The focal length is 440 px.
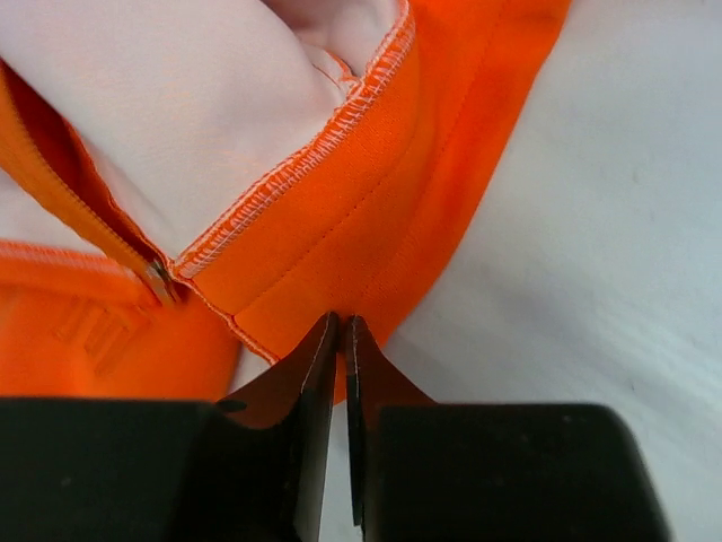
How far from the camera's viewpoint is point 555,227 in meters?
0.15

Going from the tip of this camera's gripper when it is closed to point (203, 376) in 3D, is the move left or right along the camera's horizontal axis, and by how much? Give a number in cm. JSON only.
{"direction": "left", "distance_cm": 5.9}

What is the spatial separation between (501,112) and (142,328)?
0.17 m

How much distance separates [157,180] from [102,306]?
8.5cm

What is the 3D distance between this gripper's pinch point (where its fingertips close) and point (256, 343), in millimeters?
30

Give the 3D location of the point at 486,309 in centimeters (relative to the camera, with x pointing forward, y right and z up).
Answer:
(15.1, 4.3, -1.1)

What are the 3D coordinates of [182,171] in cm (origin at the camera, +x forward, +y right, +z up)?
(13.7, -5.6, 3.3)

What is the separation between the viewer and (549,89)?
15.2 cm

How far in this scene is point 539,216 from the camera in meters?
0.15

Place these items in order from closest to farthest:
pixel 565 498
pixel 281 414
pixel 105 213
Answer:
1. pixel 565 498
2. pixel 281 414
3. pixel 105 213

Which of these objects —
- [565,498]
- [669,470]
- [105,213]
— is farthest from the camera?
[105,213]

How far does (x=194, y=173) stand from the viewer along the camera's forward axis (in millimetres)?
137

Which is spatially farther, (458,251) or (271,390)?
(458,251)

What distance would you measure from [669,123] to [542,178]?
4.1cm

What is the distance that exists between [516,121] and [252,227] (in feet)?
0.32

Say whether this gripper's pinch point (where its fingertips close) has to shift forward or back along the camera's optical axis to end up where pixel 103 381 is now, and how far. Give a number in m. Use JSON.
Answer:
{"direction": "forward", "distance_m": 0.043}

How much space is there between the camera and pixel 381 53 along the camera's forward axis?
0.13 m

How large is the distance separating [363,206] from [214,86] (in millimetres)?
59

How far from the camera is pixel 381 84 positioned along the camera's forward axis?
5.01 inches

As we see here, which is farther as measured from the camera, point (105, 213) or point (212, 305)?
point (105, 213)

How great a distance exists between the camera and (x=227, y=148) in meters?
0.14

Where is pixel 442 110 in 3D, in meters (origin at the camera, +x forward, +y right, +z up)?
(0.154, 0.028, 0.059)

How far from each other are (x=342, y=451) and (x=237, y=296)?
0.10m

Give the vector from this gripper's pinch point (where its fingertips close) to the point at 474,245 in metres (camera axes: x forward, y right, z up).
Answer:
(0.006, 0.046, 0.028)

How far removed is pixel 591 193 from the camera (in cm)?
14.4

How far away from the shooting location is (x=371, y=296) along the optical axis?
0.501 ft

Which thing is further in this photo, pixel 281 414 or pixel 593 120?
pixel 593 120
